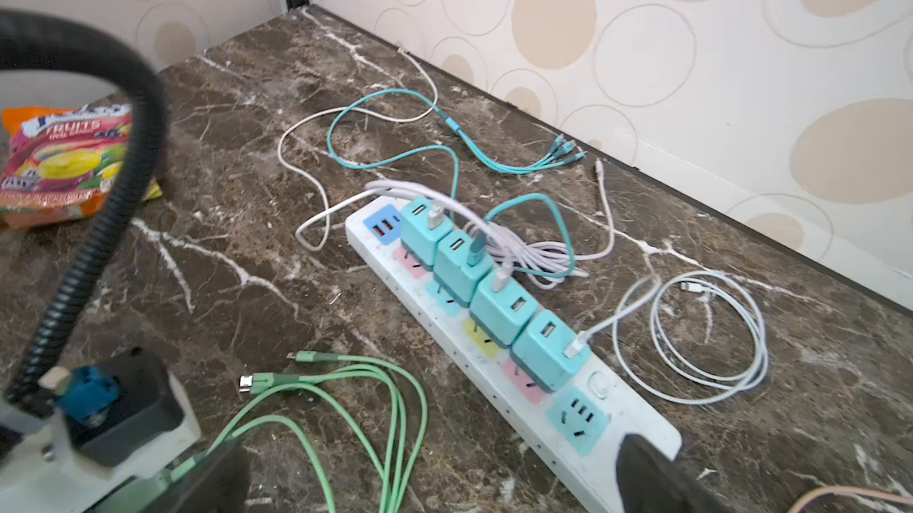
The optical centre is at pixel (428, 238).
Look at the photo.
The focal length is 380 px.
Give the coordinates of the long power strip relative to where the fingertips meet when the gripper is closed, in cm, camera axes x right, y down, z forward.
[9.7, 7.5, 16.3]
Could you estimate how far the plug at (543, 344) is from the gripper's fingertips in each direction? Please give signed x, y, z in cm, where the axes are x right, y down, z forward.
[7.3, 1.3, 15.1]
